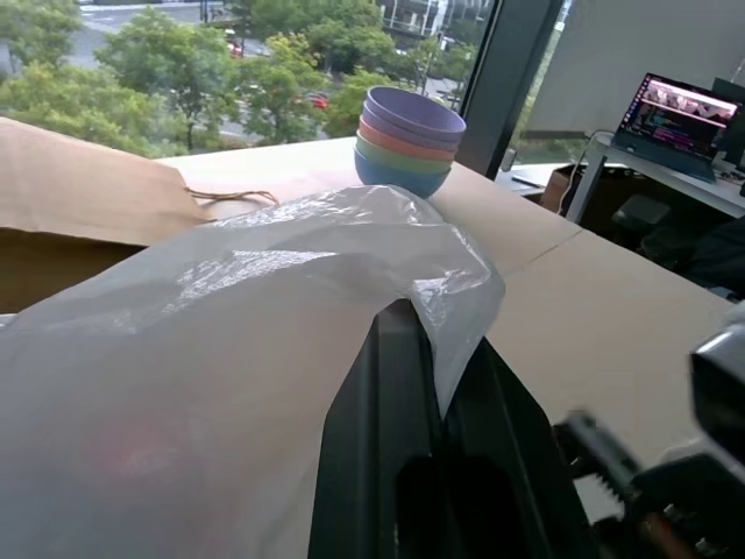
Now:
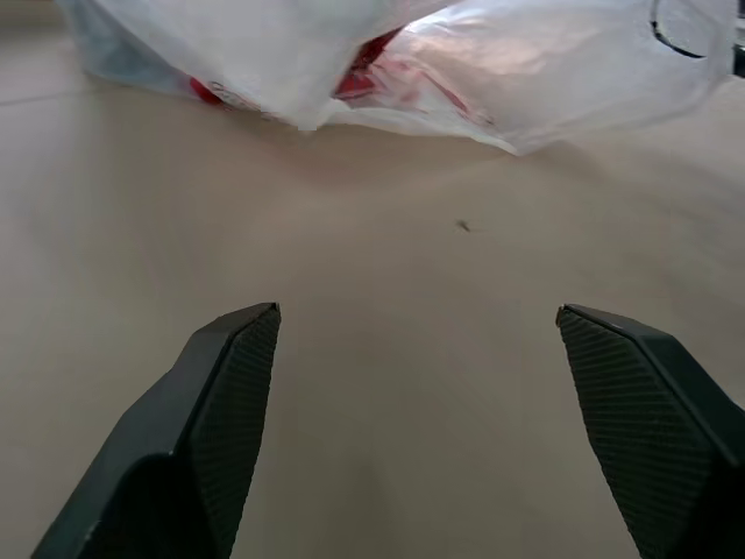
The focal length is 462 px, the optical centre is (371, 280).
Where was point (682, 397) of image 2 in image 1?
on the gripper
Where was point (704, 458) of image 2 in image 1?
on the gripper
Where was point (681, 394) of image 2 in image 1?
on the gripper
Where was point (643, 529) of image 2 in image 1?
on the gripper
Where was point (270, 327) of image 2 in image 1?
on the gripper
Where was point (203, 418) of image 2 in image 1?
on the gripper
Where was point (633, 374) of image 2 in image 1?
on the gripper
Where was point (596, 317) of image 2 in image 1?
on the gripper
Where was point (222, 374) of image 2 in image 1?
on the gripper
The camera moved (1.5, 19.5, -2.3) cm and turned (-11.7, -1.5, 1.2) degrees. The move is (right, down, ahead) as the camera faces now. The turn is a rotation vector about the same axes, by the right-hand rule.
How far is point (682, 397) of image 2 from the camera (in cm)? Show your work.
In image 1: it moves with the camera, so can't triangulate
Depth by eye ≈ 6.5 cm
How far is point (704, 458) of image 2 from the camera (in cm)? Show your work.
In image 1: it moves with the camera, so can't triangulate
Depth by eye ≈ 5.8 cm
